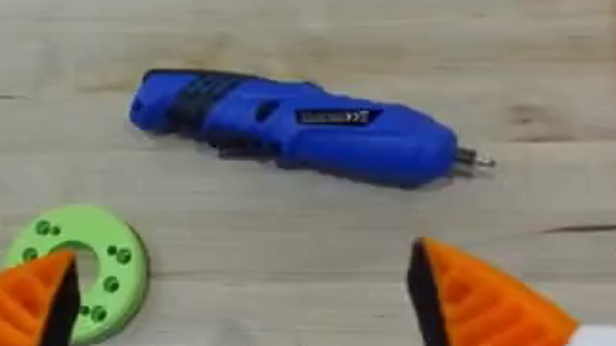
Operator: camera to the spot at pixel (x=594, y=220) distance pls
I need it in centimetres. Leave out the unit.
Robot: 44.5
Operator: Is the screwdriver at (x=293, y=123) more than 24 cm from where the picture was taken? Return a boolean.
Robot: True
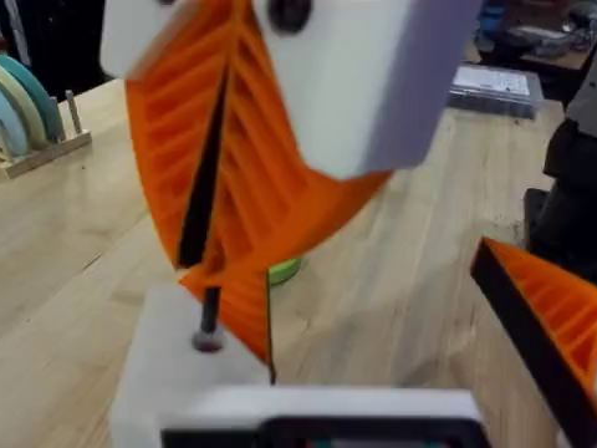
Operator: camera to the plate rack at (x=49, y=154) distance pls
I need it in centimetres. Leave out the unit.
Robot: 55.6
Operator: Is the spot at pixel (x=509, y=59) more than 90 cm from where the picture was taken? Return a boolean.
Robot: True
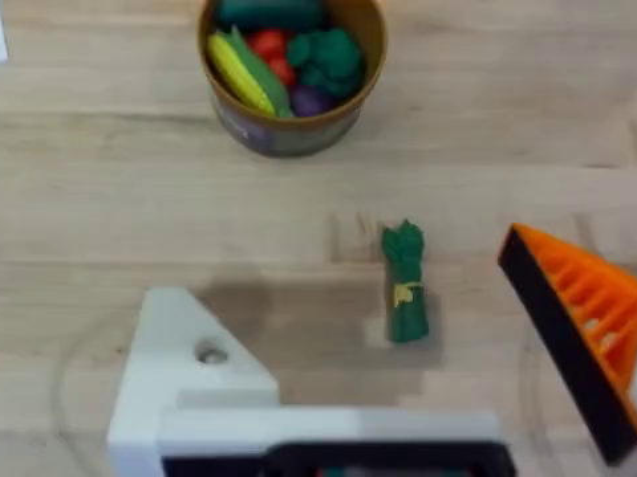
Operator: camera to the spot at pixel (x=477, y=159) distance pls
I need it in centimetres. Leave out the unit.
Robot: 47.4
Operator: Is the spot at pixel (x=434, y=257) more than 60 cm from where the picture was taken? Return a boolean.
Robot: False
